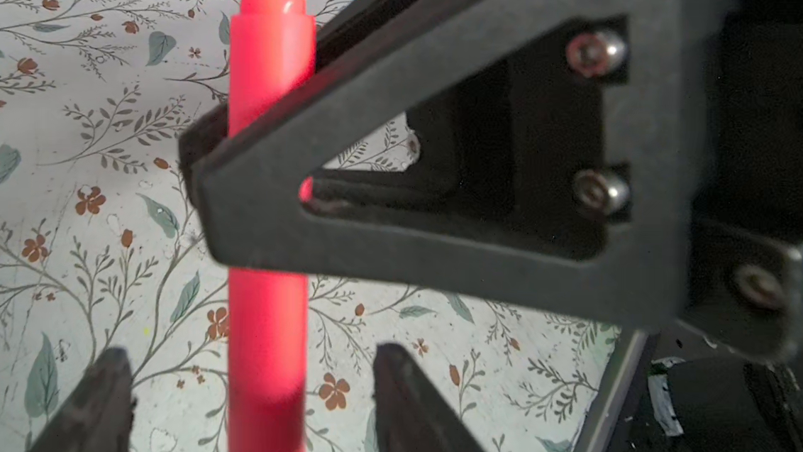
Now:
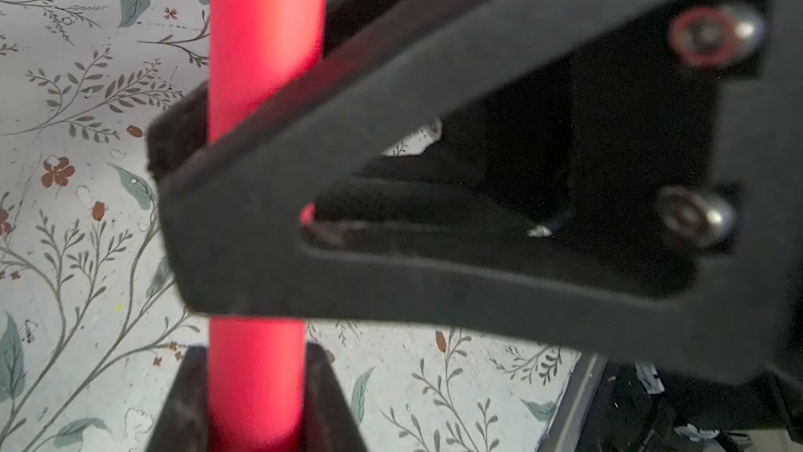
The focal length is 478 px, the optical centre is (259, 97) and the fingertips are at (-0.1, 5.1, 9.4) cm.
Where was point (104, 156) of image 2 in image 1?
[133, 186]
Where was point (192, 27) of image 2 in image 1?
[214, 65]
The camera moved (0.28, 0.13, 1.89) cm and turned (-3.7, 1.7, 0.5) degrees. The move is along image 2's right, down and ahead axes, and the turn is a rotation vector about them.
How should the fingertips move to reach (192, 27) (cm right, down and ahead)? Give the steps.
Match in image 1: (214, 65)
Lens distortion: small
With the camera's turn undone = (214, 65) rotated by (3.7, -1.7, -0.5) degrees = (199, 34)
Shift in x = 199 - 192 = 7 px, too small to triangulate
Depth ~ 33.9 cm
Right of the camera ~ -4.7 cm
Down from the camera ~ -4.7 cm
Offset = (right, down, depth) - fingertips = (-4.7, -4.7, 33.9) - (-0.1, 5.1, 9.4) = (-4.6, -9.8, 24.5) cm
If I closed now, would that point be between the fingertips? no
